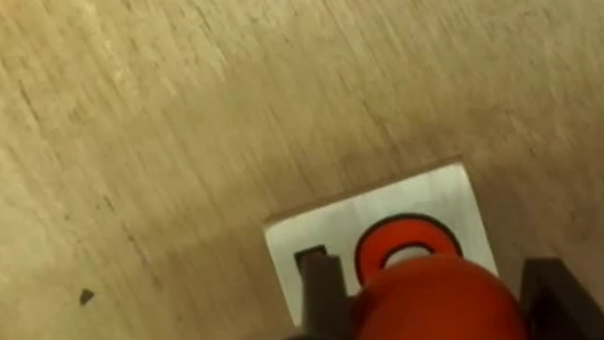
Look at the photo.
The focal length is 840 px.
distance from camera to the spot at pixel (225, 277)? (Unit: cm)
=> 22.3 centimetres
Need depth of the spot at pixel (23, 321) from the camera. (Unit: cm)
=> 22.3 centimetres
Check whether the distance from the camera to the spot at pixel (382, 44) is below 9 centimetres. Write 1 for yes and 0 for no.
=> 0
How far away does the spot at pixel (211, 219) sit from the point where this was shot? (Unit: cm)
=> 22.1 centimetres
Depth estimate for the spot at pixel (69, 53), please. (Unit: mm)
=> 215 millimetres
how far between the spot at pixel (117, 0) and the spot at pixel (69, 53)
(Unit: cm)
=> 1.8 centimetres
